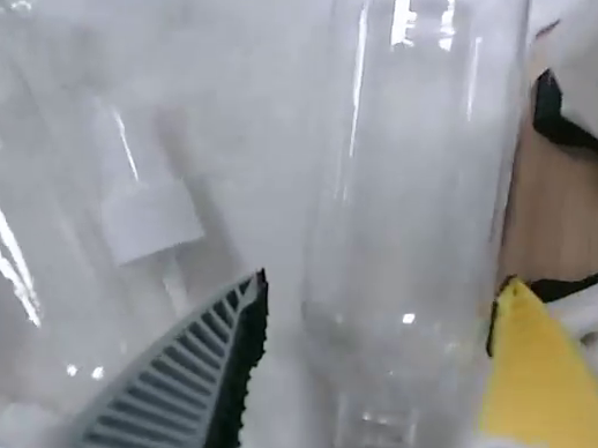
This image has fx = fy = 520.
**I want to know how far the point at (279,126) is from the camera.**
14.9 cm

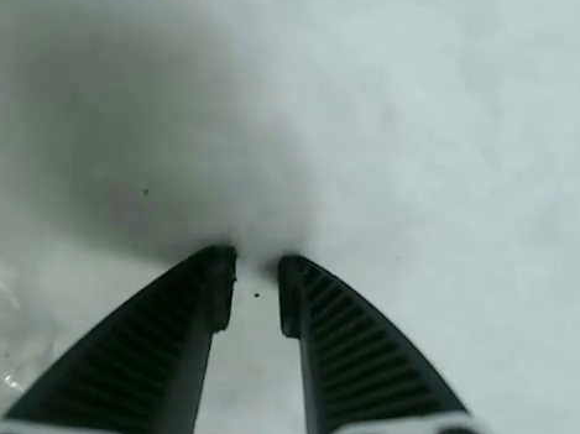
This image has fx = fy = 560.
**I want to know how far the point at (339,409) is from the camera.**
8.7 cm

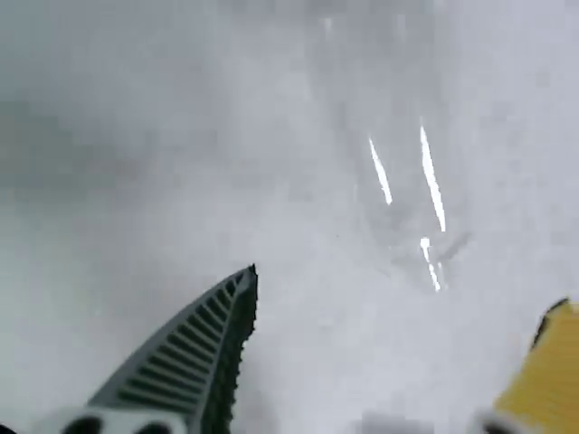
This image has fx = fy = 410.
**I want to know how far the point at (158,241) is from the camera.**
17.9 cm

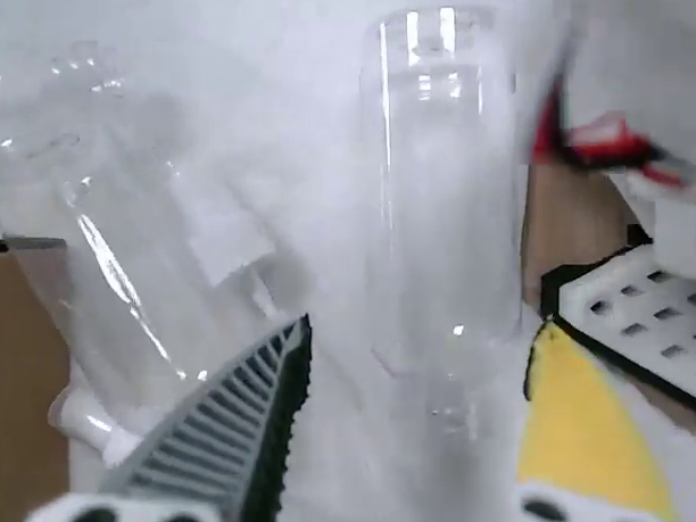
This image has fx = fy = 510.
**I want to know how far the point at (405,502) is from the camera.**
17.2 cm

